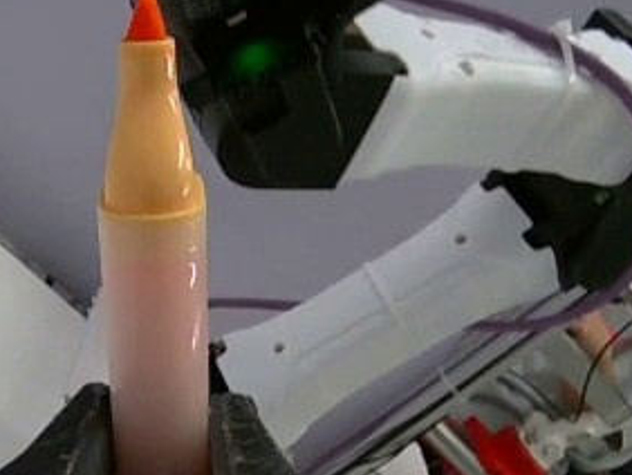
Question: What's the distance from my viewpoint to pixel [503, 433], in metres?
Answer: 1.606

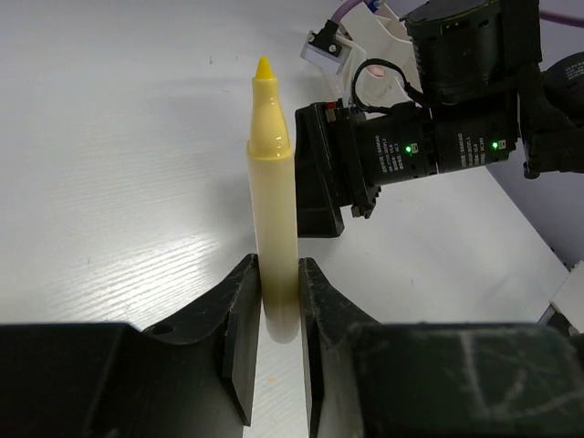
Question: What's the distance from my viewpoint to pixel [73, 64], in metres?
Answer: 0.354

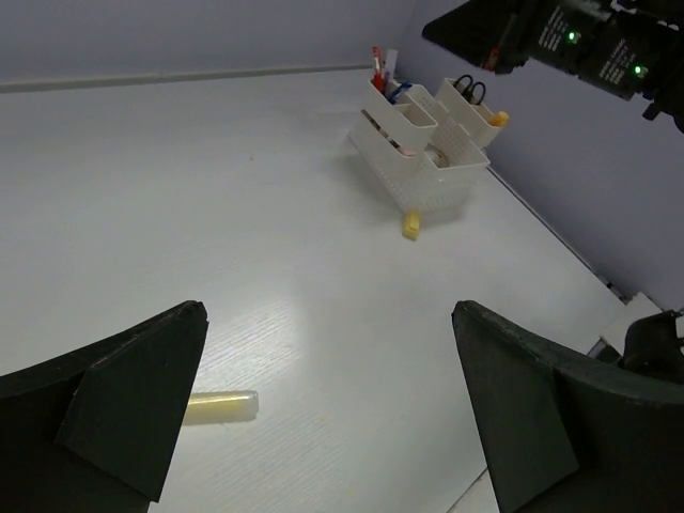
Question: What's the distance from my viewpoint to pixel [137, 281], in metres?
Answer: 0.437

